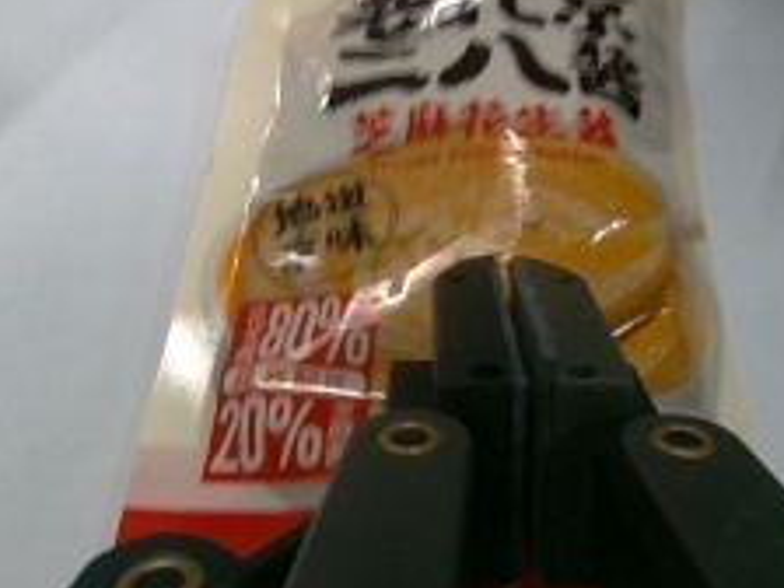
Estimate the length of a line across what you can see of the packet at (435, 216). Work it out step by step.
Physical size ≈ 9.1 cm
Edges: (191, 253), (692, 178)
Size in the image = √((692 − 191)² + (253 − 178)²) = 507 px
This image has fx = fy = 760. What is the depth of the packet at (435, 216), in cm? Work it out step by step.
Depth = focal length × physical size / size in the image = 760 × 9.1 / 507 = 13.6 cm
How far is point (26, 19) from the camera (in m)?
0.16
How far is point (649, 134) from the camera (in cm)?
13.6
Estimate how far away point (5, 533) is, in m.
0.11
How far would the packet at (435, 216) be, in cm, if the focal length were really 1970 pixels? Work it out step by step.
Depth = focal length × physical size / size in the image = 1970 × 9.1 / 507 = 35.4 cm
